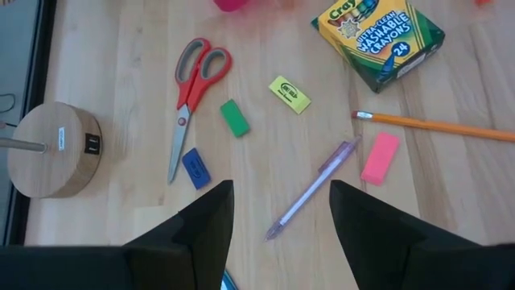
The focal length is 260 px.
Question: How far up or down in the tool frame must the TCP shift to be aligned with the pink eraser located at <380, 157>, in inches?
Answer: down: 1.5 in

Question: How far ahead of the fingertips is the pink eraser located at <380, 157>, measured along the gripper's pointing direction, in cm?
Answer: 13.6 cm

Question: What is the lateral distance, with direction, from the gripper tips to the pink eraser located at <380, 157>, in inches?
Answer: right: 4.2 in

